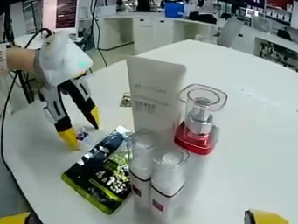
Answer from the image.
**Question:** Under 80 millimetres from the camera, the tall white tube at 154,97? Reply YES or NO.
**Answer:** NO

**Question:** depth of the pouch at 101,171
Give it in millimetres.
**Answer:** Maybe 281 millimetres.

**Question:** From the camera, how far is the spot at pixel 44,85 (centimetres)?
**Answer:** It's roughly 26.2 centimetres from the lens.

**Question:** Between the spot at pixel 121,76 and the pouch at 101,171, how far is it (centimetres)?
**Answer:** Approximately 39.7 centimetres.

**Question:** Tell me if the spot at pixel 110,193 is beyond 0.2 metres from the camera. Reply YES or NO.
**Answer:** YES

